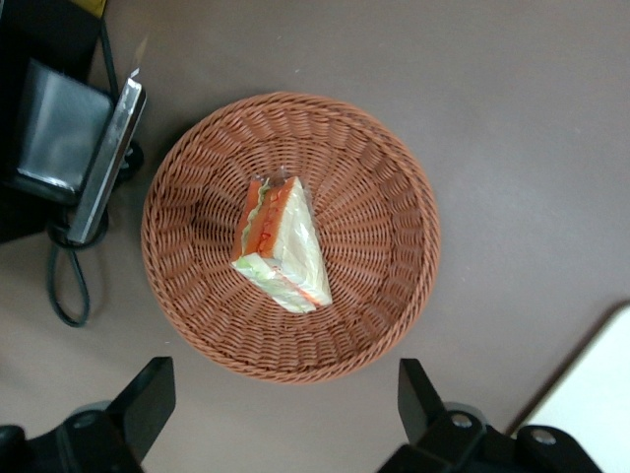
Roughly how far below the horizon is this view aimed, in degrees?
77 degrees.

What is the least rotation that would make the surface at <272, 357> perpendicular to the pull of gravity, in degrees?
59 degrees.

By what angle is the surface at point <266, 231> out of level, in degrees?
69 degrees.

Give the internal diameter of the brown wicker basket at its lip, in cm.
27.3 cm.

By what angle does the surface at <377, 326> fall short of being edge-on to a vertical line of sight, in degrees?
25 degrees.

